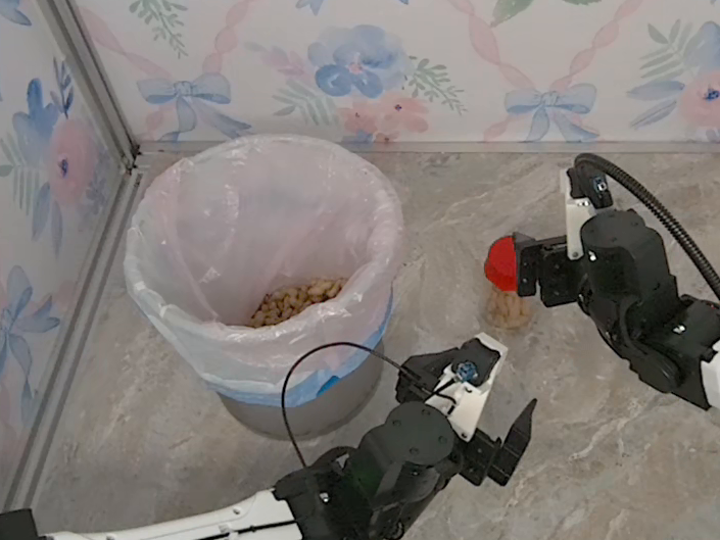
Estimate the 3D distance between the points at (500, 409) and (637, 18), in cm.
58.1
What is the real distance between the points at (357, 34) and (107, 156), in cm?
47.3
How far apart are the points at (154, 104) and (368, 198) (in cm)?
57.1
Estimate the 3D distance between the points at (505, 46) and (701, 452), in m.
0.618
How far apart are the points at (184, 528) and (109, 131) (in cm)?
84.2
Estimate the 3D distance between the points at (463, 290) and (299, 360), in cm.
44.6
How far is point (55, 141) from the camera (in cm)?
106.9
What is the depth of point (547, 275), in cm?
76.7
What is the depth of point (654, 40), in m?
1.116
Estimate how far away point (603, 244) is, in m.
0.646
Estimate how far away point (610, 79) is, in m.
1.173
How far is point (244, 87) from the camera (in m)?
1.180
